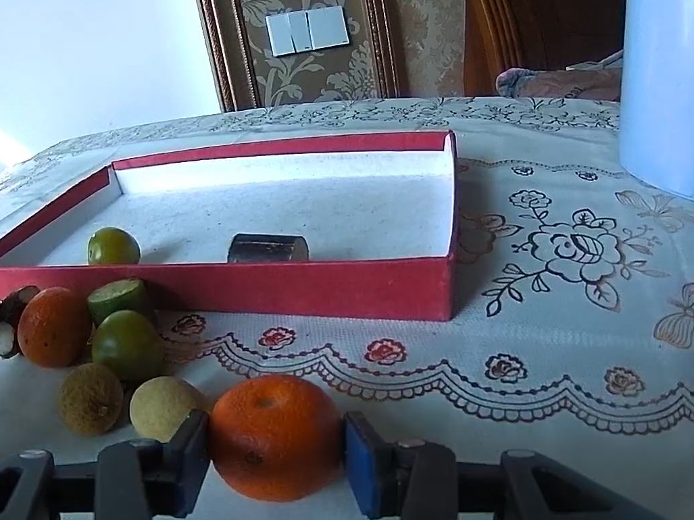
Input: Which way should I push the round orange mandarin at (x=275, y=436) to get it closer to the green lime: right or left, from the camera's view?
Output: left
Input: Suppose you tipped the photo onto its side so its top edge faced right. Which of the round orange mandarin at (x=275, y=436) or the green lime would sit nearer the left edge?
Output: the round orange mandarin
Input: In a horizontally flipped copy of this image, which side of the green lime would the round orange mandarin at (x=275, y=436) be on, right or left?
Output: left
Input: If this photo were rotated 180 degrees, which would then sit nearer the bottom edge, the green lime or the round orange mandarin at (x=275, y=436)?
Output: the green lime
